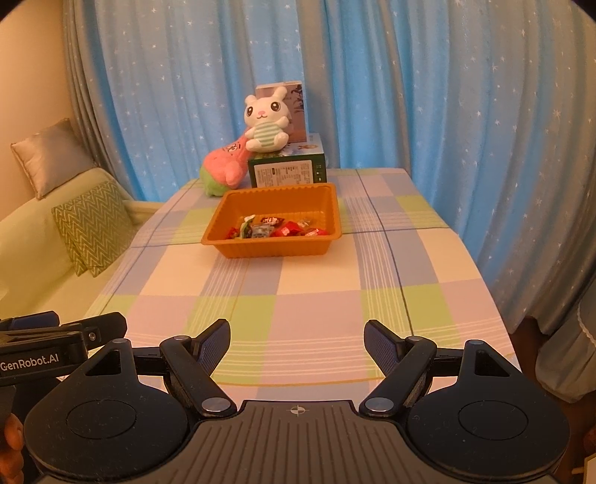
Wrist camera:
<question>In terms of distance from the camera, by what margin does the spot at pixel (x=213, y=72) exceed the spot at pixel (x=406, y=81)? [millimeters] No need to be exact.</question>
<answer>The spot at pixel (x=213, y=72) sits 158mm further back.</answer>
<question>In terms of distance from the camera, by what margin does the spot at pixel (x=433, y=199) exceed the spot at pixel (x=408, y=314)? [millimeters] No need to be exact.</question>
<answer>The spot at pixel (x=433, y=199) sits 594mm further back.</answer>
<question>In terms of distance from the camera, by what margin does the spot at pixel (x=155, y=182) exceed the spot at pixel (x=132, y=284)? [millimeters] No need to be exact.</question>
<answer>The spot at pixel (x=155, y=182) sits 863mm further back.</answer>
